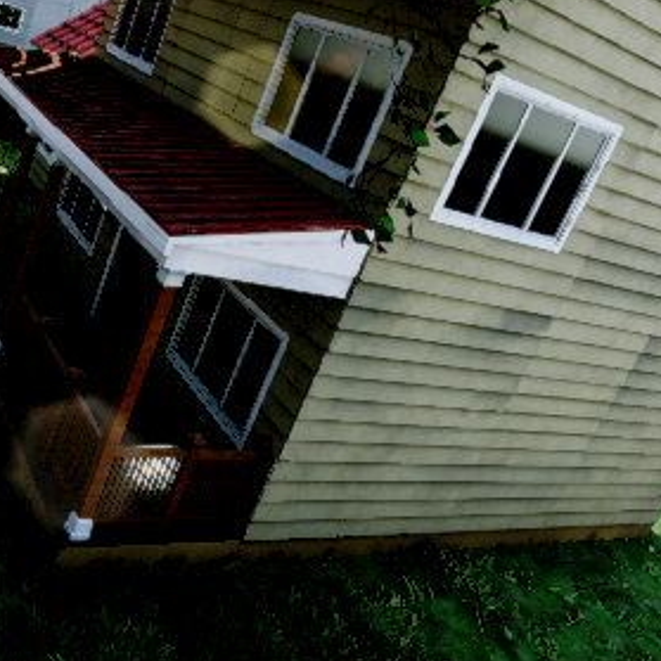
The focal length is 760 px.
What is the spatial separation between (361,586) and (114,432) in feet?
12.0

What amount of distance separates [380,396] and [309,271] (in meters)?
1.91

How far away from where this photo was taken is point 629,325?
33.2ft

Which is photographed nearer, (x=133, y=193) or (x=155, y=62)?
(x=133, y=193)

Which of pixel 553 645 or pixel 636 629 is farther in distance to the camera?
pixel 636 629

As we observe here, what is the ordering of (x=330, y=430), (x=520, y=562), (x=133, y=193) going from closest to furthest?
1. (x=133, y=193)
2. (x=330, y=430)
3. (x=520, y=562)

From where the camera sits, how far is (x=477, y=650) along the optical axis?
346 inches

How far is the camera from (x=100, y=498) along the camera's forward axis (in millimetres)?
6917

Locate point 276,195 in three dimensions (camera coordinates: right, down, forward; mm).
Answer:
(-535, -1296, 7176)

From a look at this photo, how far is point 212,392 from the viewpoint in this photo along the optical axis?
28.7 feet

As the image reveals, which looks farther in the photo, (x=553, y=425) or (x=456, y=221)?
(x=553, y=425)

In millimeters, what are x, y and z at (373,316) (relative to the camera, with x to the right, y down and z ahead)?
(361, -159, 7485)

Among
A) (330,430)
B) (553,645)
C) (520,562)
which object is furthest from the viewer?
(520,562)

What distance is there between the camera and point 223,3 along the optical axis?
931 cm

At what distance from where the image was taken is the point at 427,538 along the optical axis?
32.9 ft

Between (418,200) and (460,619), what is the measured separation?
15.9 ft

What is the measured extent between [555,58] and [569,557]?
286 inches

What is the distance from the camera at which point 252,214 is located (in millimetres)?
6547

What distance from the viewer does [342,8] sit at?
7.59 metres

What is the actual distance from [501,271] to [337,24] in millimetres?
3019

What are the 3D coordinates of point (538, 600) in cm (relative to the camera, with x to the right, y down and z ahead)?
(240, 321, 1029)

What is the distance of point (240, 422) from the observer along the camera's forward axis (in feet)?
27.2

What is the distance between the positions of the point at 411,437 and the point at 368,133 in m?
3.39
